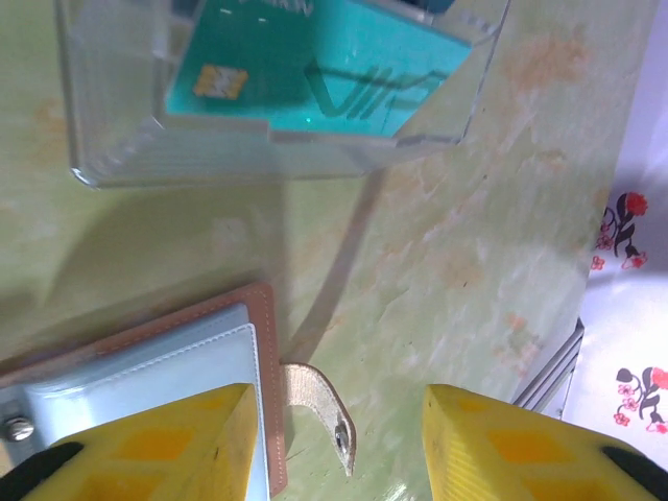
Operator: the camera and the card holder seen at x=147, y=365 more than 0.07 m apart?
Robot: yes
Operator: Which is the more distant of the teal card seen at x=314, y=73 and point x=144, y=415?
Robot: the teal card seen at x=314, y=73
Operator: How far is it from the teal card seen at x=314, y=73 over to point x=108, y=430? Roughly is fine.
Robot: roughly 0.09 m
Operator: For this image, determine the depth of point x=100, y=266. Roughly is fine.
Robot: roughly 0.11 m
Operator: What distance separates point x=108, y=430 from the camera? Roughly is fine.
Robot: roughly 0.07 m
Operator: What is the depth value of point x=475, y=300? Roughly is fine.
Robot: roughly 0.29 m
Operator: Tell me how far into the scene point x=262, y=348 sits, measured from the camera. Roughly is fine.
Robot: roughly 0.16 m
